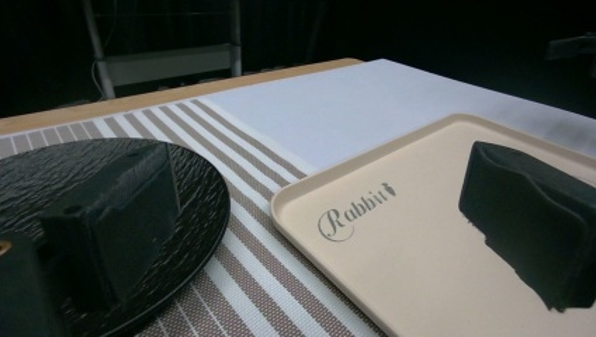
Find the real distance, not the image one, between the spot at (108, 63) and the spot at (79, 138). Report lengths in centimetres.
141.4 centimetres
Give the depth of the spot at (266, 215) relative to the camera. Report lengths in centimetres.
25.3 centimetres
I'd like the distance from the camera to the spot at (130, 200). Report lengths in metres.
0.063 metres
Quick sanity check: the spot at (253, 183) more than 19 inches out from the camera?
no
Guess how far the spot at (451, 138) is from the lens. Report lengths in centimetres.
40.6 centimetres
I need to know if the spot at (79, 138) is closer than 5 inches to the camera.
no
